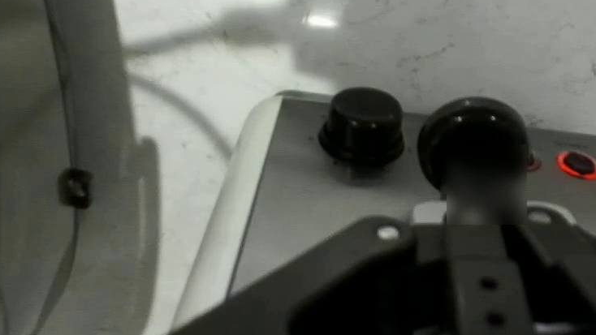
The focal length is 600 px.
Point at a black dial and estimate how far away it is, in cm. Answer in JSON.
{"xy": [364, 127], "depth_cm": 19.0}
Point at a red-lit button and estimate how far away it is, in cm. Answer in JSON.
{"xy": [580, 165], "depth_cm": 21.0}
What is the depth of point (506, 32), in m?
0.234
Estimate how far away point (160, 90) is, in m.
0.250
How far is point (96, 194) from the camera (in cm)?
28.4
